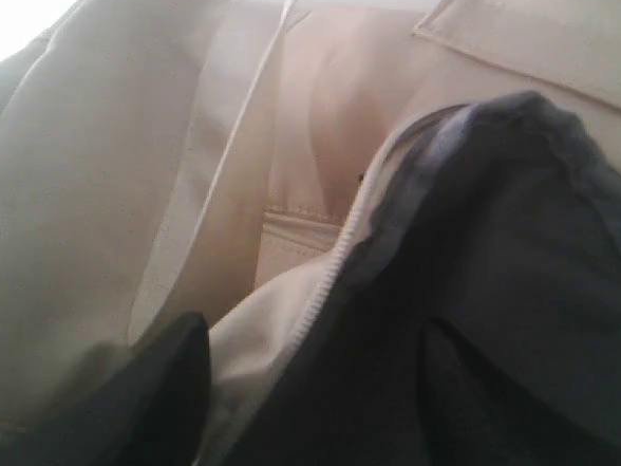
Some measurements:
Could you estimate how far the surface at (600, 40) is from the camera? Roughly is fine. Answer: I'd estimate 15 centimeters.
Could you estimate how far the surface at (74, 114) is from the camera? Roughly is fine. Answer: I'd estimate 20 centimeters.
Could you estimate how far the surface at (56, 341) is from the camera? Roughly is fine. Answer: I'd estimate 18 centimeters.
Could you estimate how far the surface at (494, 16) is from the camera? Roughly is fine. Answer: I'd estimate 16 centimeters.
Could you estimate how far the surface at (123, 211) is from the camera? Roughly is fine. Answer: I'd estimate 20 centimeters.
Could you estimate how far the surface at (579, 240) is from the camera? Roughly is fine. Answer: I'd estimate 15 centimeters.
